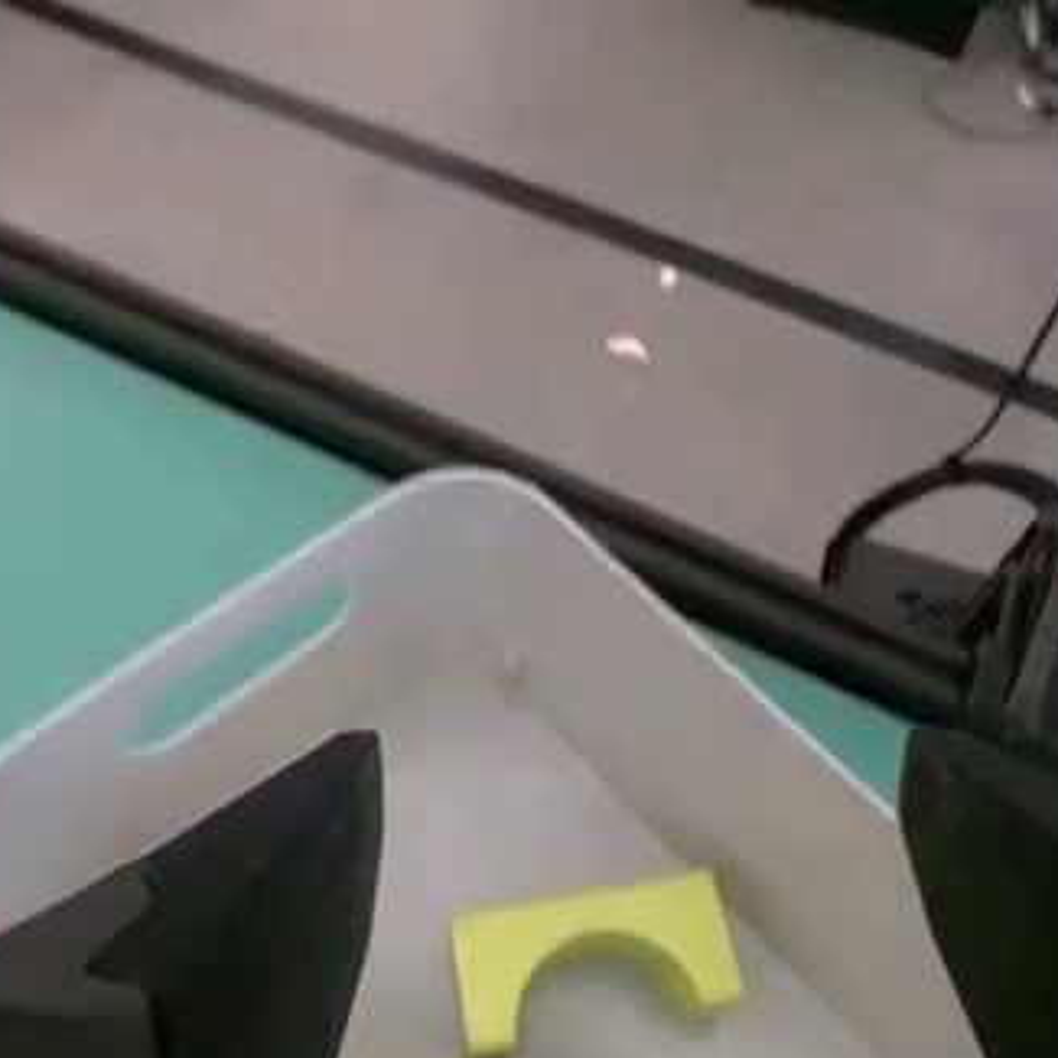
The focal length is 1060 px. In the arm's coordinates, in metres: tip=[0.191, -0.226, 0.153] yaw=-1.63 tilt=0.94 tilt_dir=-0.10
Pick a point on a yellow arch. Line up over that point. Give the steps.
Yellow arch: at (597, 945)
Spot straight below the gripper: (538, 1048)
Gap right in the picture ≈ 0.013 m
Gap up in the picture ≈ 0.020 m
Picture right, in the arm's axes = (cos(yaw), sin(yaw)) = (cos(-1.63), sin(-1.63)) = (-0.059, -0.998)
Picture up, in the arm's axes = (-sin(yaw), cos(yaw)) = (0.998, -0.059)
Move = gap right × picture right + gap up × picture up = 0.013 × (-0.059, -0.998) + 0.020 × (0.998, -0.059) = (0.019, -0.014) m
Goal = tip + move = (0.191, -0.226) + (0.019, -0.014) = (0.210, -0.240) m
Distance to move = √(0.019² + (-0.014)²) = 0.024 m
Lined up already (within 0.02 m)? 0.024 ≥ 0.02, so no
